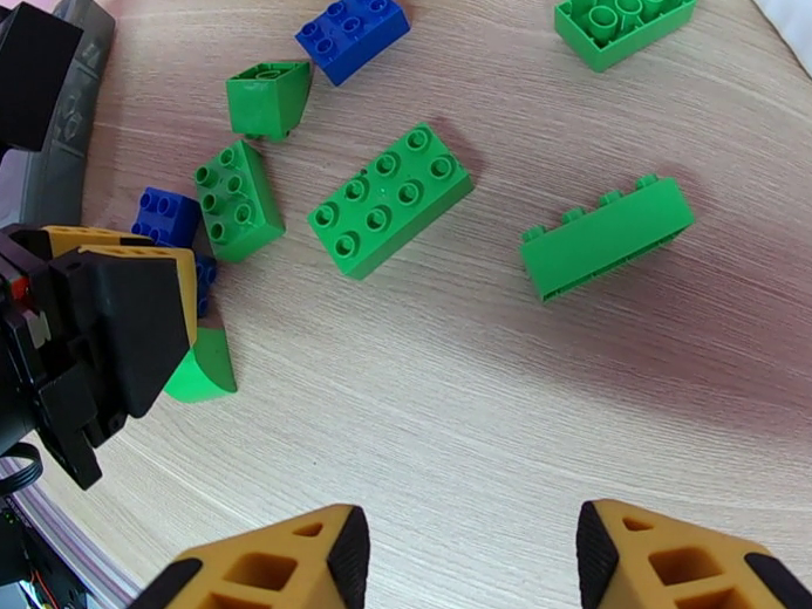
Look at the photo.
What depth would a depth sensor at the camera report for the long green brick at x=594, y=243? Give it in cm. 16.7 centimeters
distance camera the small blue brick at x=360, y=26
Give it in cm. 20.3 centimeters
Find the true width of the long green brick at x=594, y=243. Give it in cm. 2.1 centimeters
